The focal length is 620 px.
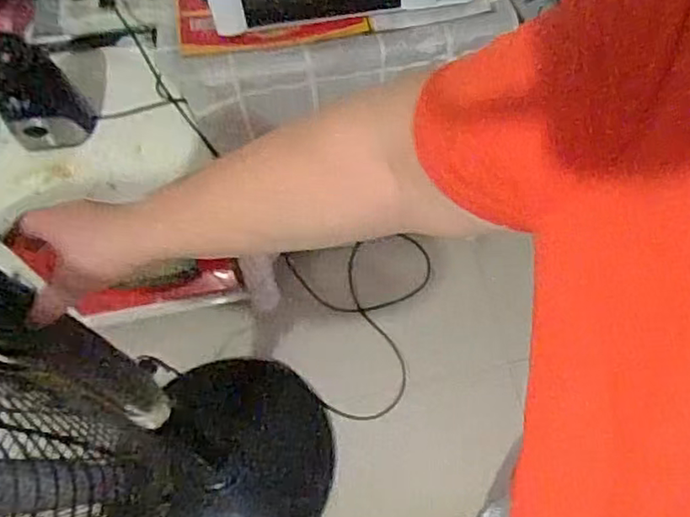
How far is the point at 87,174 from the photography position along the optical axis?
1.095m

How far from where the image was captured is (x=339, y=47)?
1042 millimetres

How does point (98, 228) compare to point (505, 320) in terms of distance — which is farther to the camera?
point (505, 320)

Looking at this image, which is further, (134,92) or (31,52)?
(134,92)

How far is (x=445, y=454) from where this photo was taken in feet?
4.582

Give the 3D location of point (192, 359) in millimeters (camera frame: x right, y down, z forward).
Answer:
(-334, 219, 1499)

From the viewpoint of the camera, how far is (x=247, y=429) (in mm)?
1343

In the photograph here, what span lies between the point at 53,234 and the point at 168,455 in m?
0.867

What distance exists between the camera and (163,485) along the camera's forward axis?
126.0cm

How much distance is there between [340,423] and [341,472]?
99 mm

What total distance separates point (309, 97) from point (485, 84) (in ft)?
2.733

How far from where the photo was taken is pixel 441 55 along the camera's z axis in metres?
1.036

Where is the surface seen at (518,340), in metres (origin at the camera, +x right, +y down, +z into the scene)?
(0.414, 0.191, 1.443)

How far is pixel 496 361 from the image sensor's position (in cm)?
145.0

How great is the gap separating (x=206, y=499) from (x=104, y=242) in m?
0.956

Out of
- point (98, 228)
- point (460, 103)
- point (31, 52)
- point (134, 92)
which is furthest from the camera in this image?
point (134, 92)

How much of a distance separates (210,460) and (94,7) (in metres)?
0.880

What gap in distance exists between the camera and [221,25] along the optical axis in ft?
3.465

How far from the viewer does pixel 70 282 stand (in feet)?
1.630

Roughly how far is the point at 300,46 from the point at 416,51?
19.8 cm

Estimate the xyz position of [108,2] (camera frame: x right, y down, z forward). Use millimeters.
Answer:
(-427, -473, 1157)

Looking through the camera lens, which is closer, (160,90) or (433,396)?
(160,90)

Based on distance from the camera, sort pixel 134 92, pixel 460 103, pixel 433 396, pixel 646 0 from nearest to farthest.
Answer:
pixel 646 0 < pixel 460 103 < pixel 134 92 < pixel 433 396
